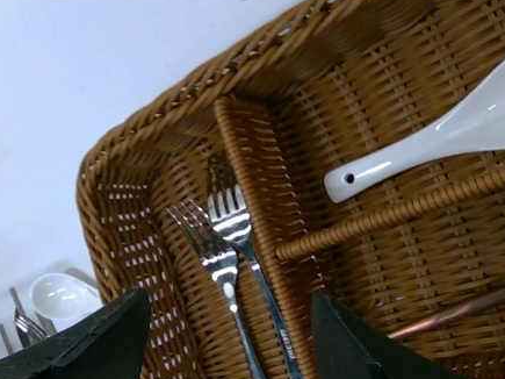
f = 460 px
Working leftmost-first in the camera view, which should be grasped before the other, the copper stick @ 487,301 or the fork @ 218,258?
The fork.

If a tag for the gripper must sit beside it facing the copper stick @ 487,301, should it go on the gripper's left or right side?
Right.

